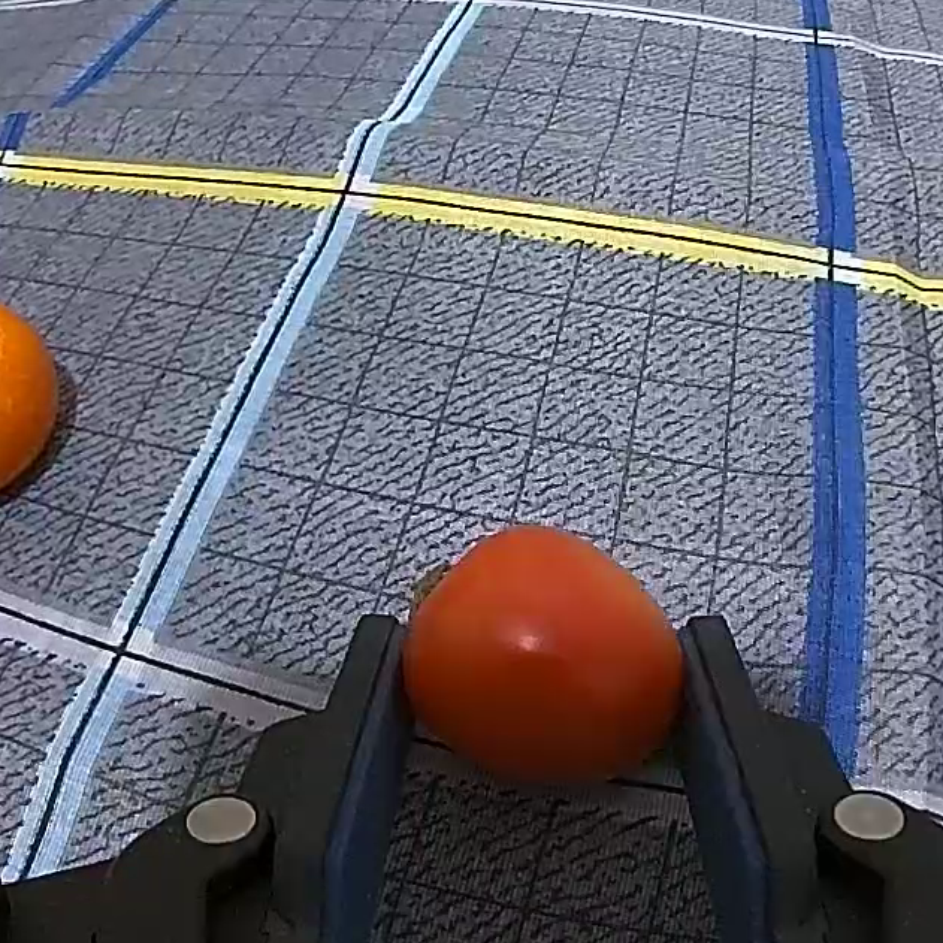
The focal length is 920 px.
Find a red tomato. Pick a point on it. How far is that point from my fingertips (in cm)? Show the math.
Where the fingertips would meet: at (543, 663), depth ≈ 12.9 cm
Red tomato: at (540, 661), depth ≈ 10.0 cm
Ahead = object depth − fingertip depth = 10.0 − 12.9 = -2.9 cm
Right of the fingertips ≈ -0.1 cm
Down from the fingertips ≈ -0.9 cm
Straight-line distance = √(ahead² + right² + down²) = √((-2.9)² + (-0.1)² + (-0.9)²) = 3.0 cm
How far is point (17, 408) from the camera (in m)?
0.137
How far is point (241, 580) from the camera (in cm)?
13.7
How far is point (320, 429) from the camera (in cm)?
15.5
